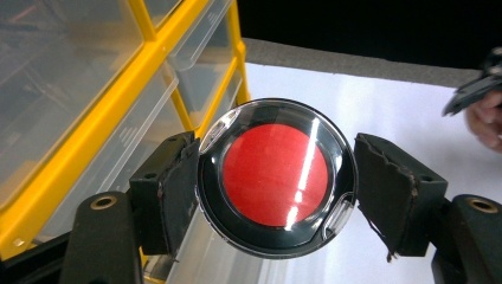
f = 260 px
<question>Tell me the width of the round red-faced disc in the real world. Report lengths in centimeters. Leave out the unit.</question>
<answer>3.4</answer>
<question>I need to know which is nearer the camera, the drawer at (195, 45) or the round red-faced disc.</question>
<answer>round red-faced disc</answer>
<question>Based on this photo, what's the distance between the round red-faced disc at (274, 162) and the drawer at (195, 45), in centimeters? Leave out the unit.</question>
<answer>13.9</answer>
